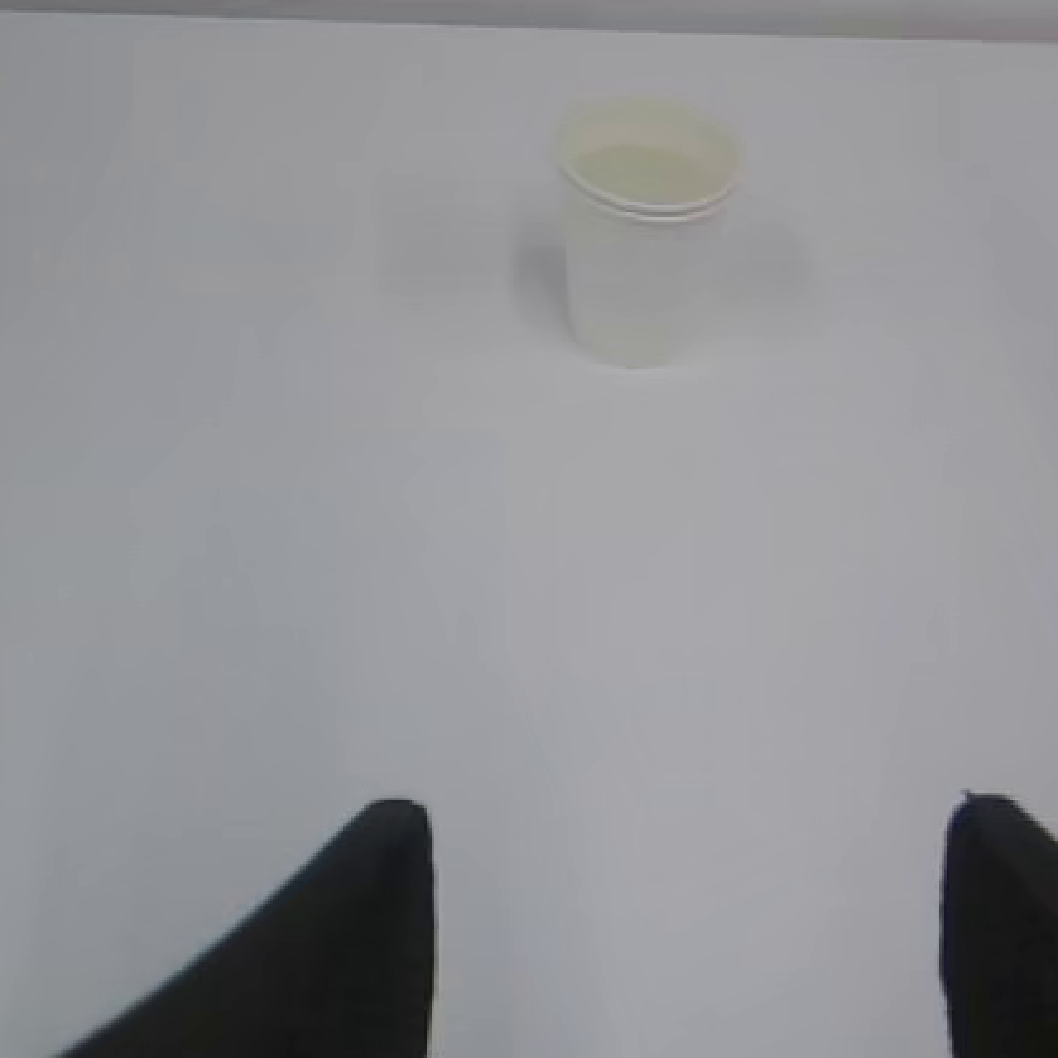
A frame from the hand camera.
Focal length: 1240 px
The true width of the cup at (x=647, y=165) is 5.8 centimeters.
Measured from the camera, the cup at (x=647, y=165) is 50.8 centimeters away.
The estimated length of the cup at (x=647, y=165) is 10.5 centimeters.
